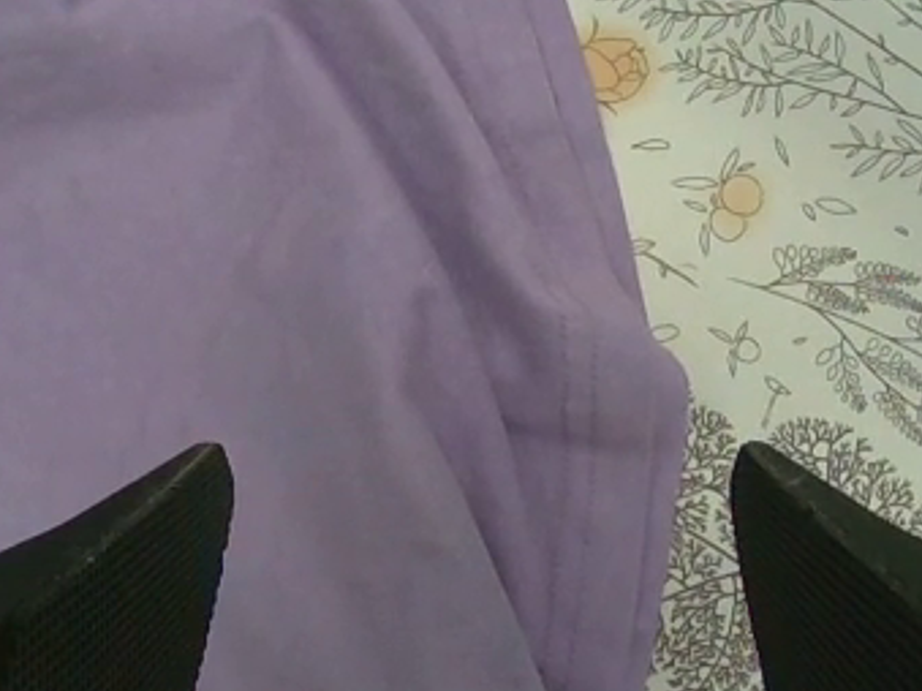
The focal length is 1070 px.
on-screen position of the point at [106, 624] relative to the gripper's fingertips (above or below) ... Below
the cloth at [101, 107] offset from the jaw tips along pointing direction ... 5.3 inches
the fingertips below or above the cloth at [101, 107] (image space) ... Below
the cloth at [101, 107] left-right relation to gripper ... Left
